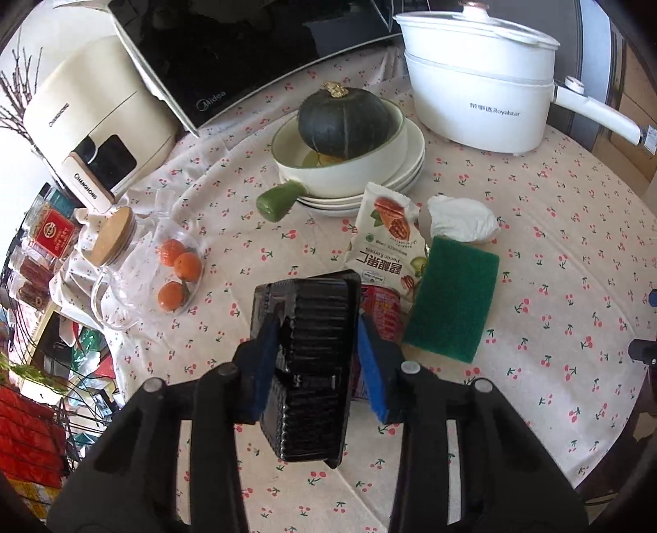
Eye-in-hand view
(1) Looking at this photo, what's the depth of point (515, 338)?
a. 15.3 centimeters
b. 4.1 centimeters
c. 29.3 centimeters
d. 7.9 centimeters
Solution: a
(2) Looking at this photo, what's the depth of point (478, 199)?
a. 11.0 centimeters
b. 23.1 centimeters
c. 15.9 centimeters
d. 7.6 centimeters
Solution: b
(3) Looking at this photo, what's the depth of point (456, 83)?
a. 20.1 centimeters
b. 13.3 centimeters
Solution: a
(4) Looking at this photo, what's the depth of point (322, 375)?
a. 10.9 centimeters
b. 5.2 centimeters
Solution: a
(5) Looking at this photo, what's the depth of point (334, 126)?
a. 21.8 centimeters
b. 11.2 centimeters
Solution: a
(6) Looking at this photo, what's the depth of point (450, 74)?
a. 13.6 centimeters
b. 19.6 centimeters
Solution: b
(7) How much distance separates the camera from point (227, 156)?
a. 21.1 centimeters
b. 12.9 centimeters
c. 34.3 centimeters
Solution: c
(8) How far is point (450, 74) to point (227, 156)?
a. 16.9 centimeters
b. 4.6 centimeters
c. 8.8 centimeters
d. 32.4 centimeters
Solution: d
